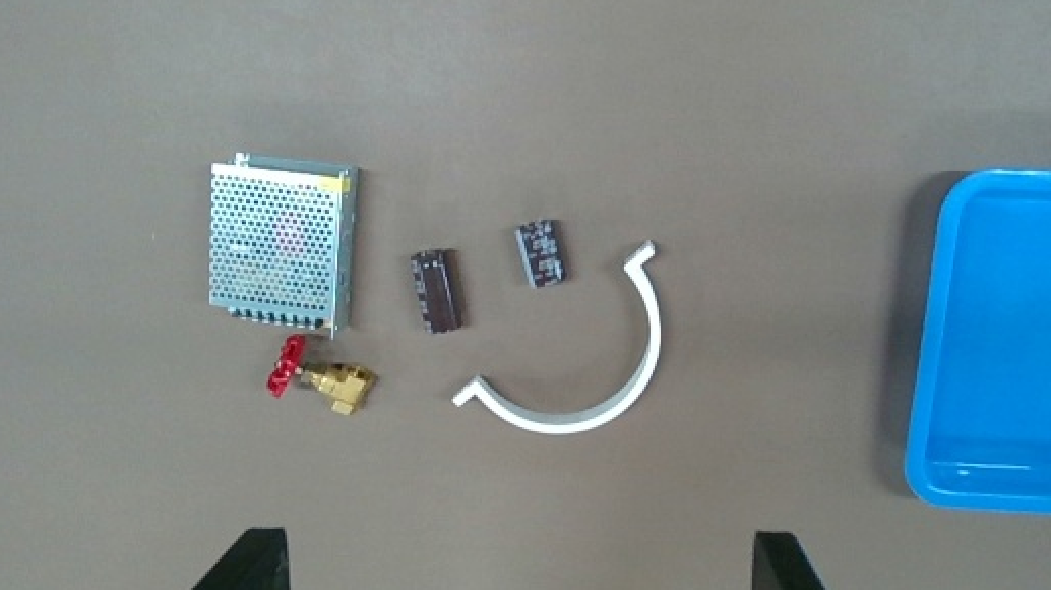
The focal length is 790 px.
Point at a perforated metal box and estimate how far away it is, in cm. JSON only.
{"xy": [281, 212], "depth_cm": 58.6}
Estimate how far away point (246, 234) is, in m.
0.591
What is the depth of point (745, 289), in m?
0.618
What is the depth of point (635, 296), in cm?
62.3
